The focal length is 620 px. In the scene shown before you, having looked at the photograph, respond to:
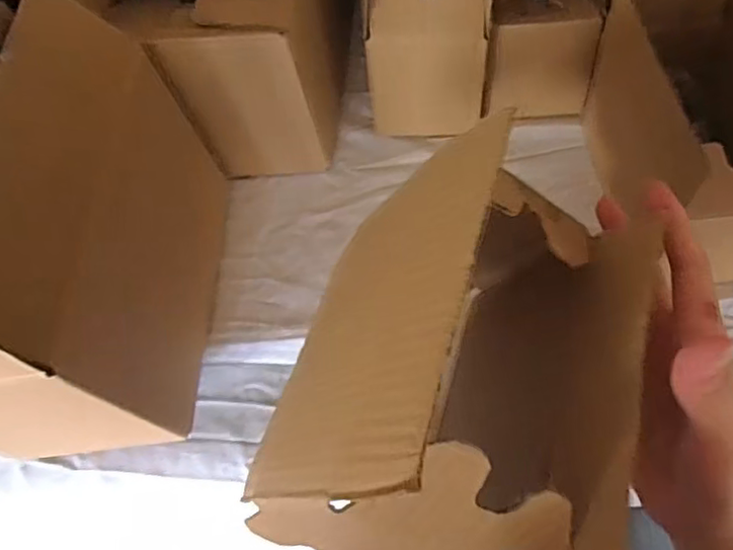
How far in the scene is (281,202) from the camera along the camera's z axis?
0.562 metres

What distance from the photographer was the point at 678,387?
21.1 cm

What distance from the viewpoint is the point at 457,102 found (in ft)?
1.742

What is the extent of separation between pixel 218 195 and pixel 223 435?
196 mm

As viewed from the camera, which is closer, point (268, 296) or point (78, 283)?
point (78, 283)

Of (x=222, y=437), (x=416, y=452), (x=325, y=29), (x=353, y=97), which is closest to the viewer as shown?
(x=416, y=452)

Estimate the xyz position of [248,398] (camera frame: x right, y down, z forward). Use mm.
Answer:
(-88, 96, 496)

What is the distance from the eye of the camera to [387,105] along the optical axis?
540 millimetres

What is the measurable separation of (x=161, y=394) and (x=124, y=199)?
0.438 feet

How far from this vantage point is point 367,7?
473mm

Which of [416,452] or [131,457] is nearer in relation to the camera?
[416,452]

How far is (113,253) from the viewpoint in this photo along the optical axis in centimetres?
40.1

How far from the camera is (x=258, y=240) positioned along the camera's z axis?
547 mm

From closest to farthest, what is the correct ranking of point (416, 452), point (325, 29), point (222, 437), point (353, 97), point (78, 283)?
point (416, 452) → point (78, 283) → point (222, 437) → point (325, 29) → point (353, 97)

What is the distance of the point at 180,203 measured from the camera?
18.58 inches

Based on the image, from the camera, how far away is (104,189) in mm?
394

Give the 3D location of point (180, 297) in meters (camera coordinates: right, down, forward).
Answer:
(-0.131, 0.017, 0.470)

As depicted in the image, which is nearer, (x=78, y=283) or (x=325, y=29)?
(x=78, y=283)

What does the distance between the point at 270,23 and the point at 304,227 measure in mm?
168

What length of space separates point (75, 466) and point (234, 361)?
0.136m

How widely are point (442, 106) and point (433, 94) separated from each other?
0.63 inches

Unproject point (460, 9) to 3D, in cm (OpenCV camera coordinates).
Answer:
(7.3, -20.1, 46.7)

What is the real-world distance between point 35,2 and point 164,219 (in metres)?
0.142
